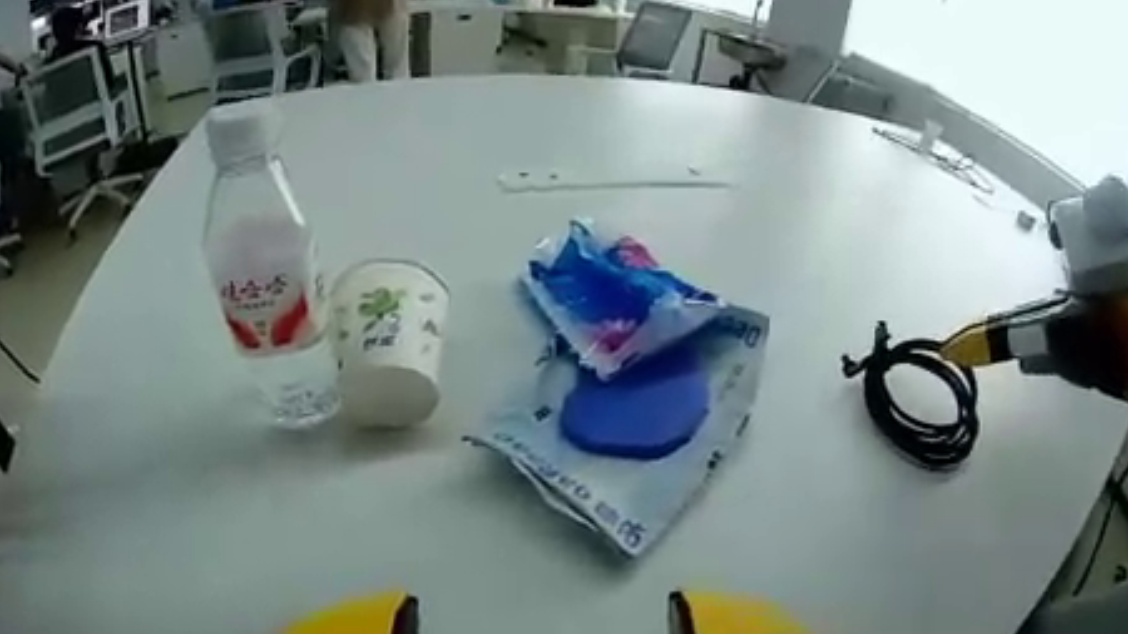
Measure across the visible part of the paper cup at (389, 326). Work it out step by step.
True size ≈ 9.4 cm
Opposite edges: (389, 261), (389, 427)
Apparent size = 427 − 261 = 166 px
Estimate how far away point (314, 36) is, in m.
2.365
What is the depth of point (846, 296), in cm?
44.5
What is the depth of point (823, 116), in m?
1.169
